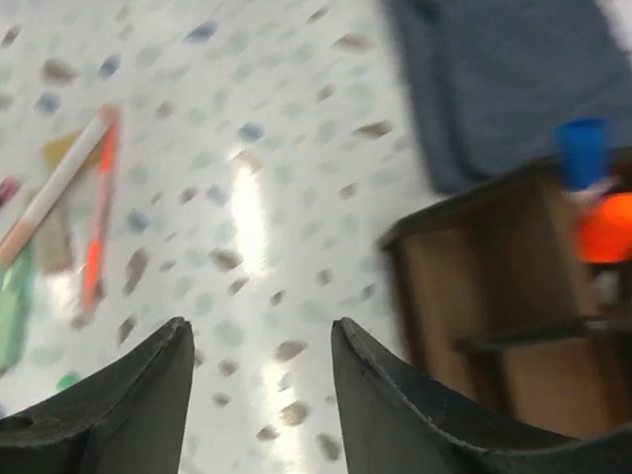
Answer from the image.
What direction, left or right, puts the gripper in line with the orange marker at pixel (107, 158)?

Easy: left.

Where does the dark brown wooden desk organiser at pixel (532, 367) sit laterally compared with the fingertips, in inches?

5.4 inches right.

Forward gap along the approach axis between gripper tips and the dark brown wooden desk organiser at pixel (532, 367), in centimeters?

About 4.6 centimeters along the axis.

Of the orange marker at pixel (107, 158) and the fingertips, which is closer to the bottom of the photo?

The fingertips are closer to the bottom edge than the orange marker at pixel (107, 158).

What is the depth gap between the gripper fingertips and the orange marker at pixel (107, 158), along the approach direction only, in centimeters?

20.1 centimeters.

